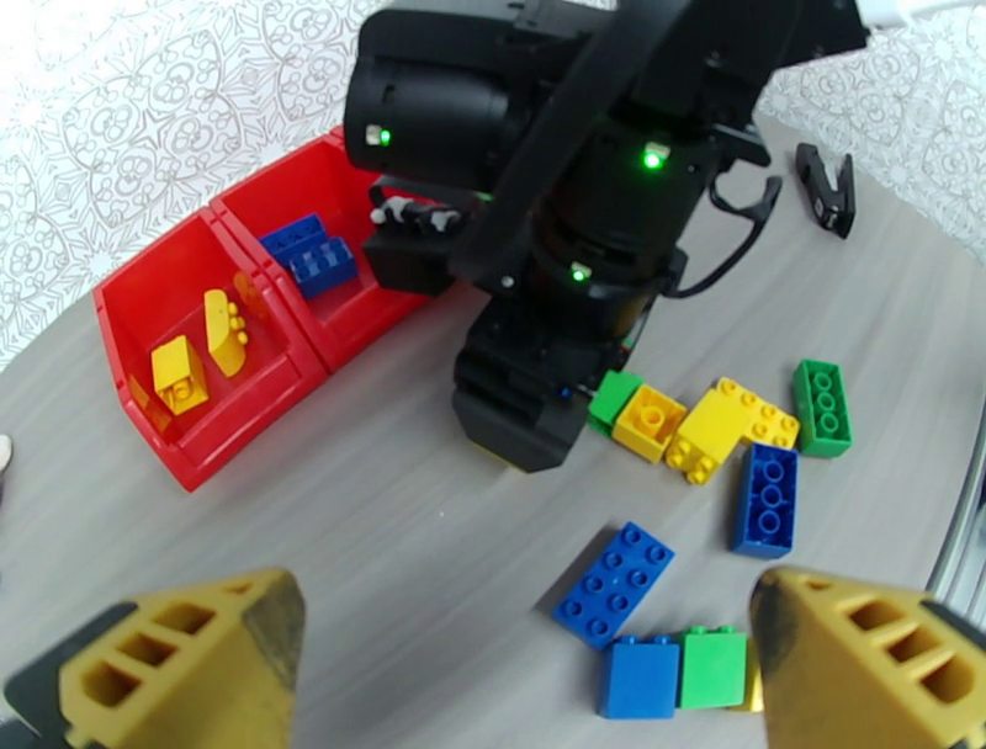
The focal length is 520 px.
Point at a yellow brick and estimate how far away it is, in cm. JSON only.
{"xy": [645, 428], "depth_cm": 28.9}
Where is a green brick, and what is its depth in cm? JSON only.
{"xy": [820, 388], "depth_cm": 29.8}
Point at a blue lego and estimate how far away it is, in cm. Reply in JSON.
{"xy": [604, 599], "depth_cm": 23.1}
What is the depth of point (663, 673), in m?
0.196
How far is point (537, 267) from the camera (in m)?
0.205
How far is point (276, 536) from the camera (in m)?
0.266
